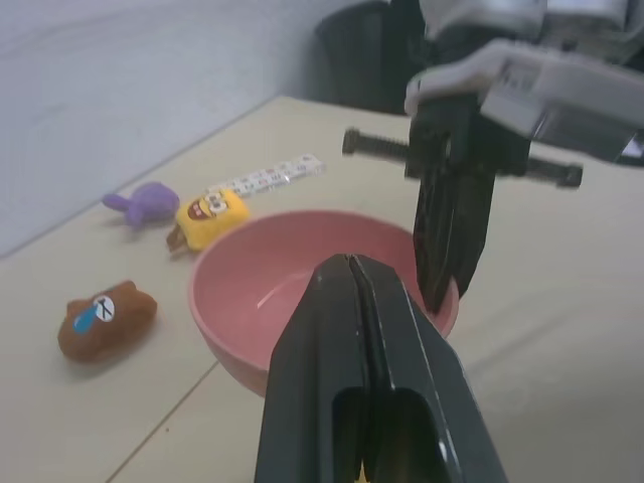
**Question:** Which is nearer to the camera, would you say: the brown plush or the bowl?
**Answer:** The bowl

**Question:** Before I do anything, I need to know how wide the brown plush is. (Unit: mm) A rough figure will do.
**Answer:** 65 mm

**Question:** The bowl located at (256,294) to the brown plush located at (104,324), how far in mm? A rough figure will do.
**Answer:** 252 mm

